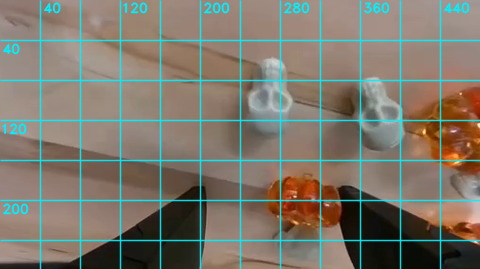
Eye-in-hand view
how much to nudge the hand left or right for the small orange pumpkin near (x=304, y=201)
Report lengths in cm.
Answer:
Right 0.7 cm.
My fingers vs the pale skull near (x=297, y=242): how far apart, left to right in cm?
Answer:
Right 0.9 cm.
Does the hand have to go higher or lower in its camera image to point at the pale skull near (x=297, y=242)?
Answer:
Down.
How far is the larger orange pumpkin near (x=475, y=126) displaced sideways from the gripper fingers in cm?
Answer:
Right 4.7 cm.
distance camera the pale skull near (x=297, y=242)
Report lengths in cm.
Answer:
11.7 cm.
